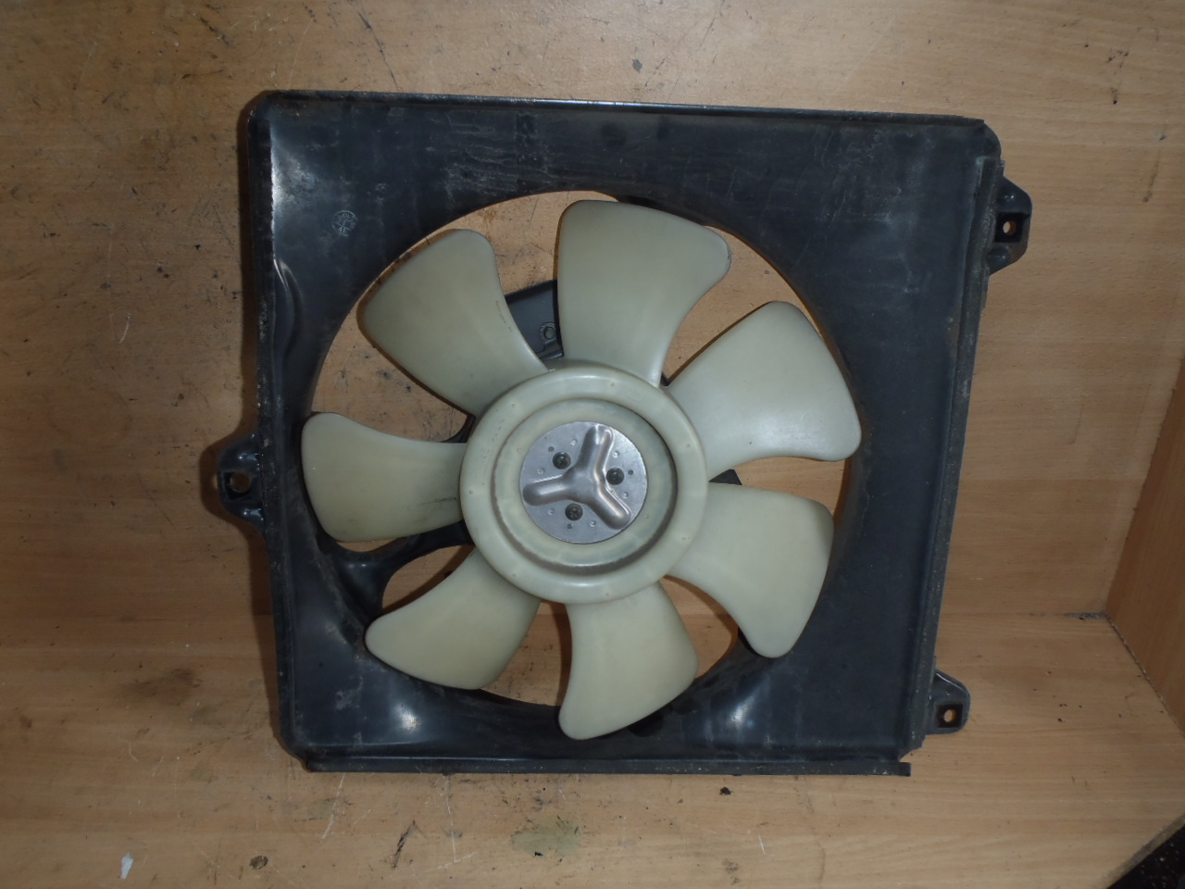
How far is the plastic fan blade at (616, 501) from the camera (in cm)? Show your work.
Edges: (303, 438), (859, 438)
Real span: about 32.9 cm
Span in the image = 859 - 303 = 556 px
Focal length: about 960 px
Distance from the camera = focal length * real span / span in the image = 960 * 32.9 / 556 = 56.8 cm
